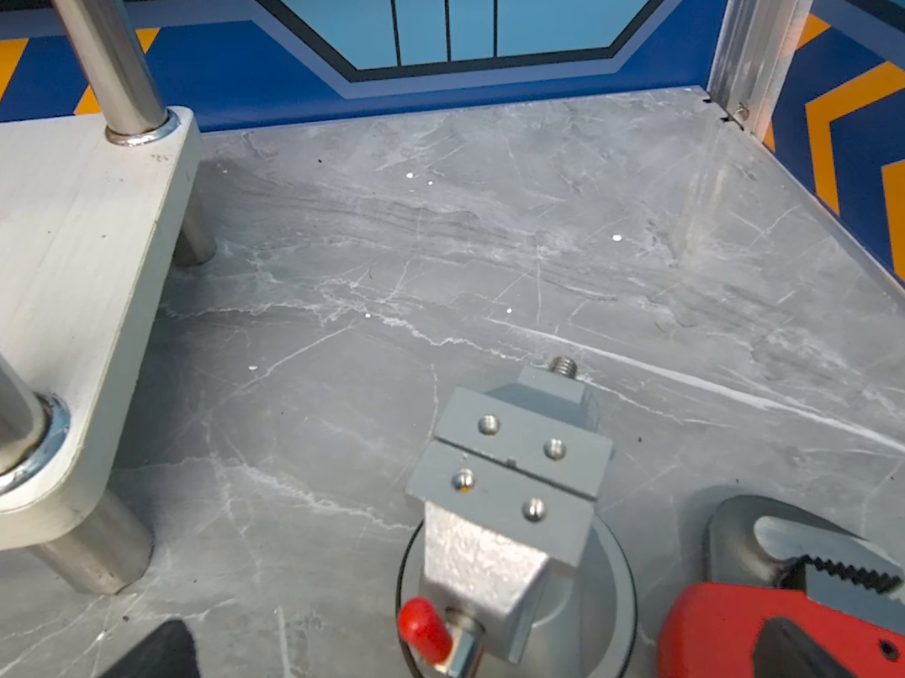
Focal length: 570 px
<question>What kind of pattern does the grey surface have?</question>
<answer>Marble-like, with white veins</answer>
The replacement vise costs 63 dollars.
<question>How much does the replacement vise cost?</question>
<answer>63 dollars</answer>
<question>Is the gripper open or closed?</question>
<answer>The gripper is open, with its two dark fingertips far apart.</answer>
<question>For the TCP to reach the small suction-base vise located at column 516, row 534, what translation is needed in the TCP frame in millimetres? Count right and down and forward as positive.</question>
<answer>[9, -6, 17]</answer>
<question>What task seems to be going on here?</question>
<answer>The gripper seems to be reaching toward tools on a work surface, though the exact task isn't clear.</answer>
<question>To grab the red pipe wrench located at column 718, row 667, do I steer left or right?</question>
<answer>right</answer>
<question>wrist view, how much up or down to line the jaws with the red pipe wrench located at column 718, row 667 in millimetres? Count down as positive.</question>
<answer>52</answer>
